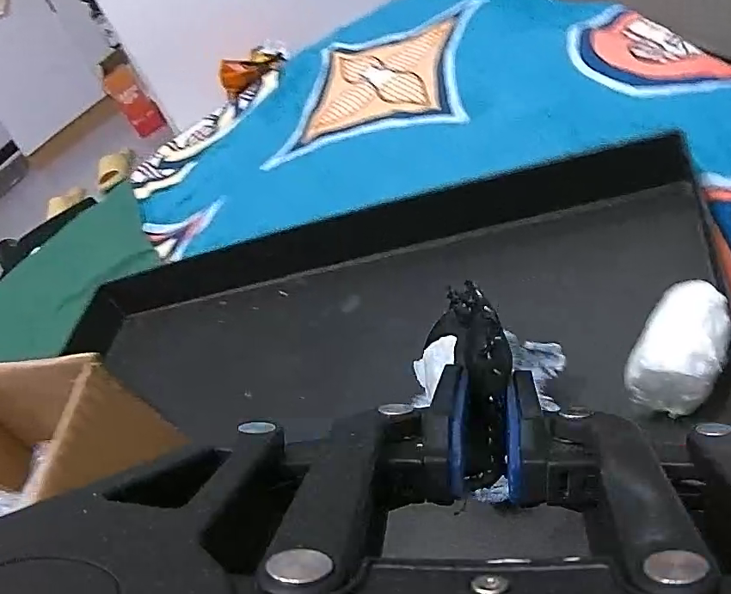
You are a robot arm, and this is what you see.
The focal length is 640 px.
The distance from the camera to the black-and-white soft toy at x=472, y=340 is 5 in.
In terms of distance to the camera, between pixel x=130, y=168 and pixel x=390, y=213 the larger belongs to pixel x=130, y=168.
The black tray at x=300, y=332 appears at a camera distance of 14 in.
Pixel x=322, y=517 lies at roughly 3 in from the camera.
From the lens, the cardboard box at x=8, y=418 is about 13 in away.
